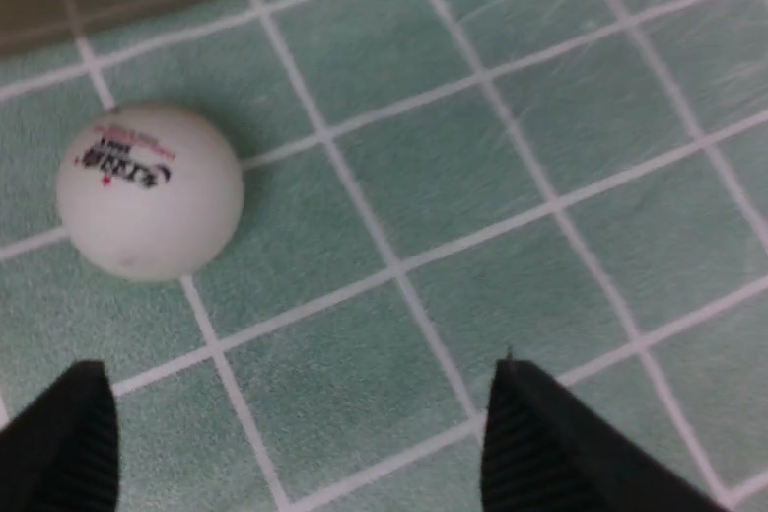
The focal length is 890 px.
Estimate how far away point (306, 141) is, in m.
0.232
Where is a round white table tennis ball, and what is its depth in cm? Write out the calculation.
Position in the image: (149, 183)
Edge pixels: (56, 192), (243, 192)
Apparent size = 243 − 56 = 187 px
True size ≈ 3.9 cm
Depth = focal length × true size / apparent size = 890 × 3.9 / 187 = 18.6 cm
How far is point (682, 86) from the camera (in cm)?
25.5
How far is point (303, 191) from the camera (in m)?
0.226
